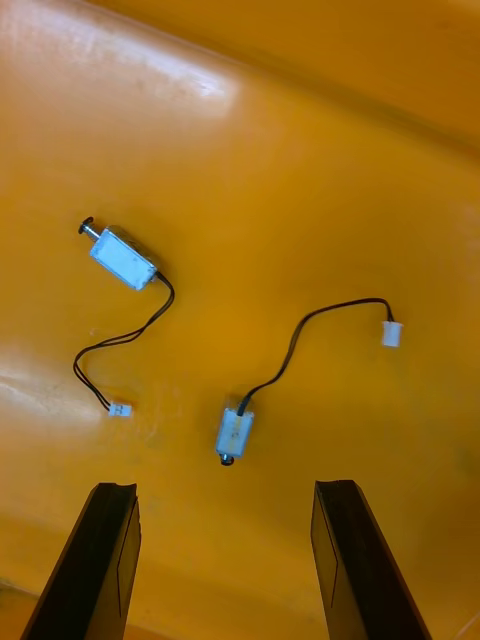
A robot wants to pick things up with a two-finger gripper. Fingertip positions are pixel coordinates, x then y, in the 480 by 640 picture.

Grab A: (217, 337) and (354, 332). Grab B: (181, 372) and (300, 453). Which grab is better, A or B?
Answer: B

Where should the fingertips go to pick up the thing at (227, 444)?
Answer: [[193, 422], [277, 434]]

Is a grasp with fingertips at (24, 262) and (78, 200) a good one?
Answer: No

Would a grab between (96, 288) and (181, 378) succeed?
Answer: No

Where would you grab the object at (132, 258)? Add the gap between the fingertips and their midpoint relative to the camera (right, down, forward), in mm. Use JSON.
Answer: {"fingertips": [[94, 284], [149, 209]], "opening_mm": 34, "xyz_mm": [-37, -21, 135]}

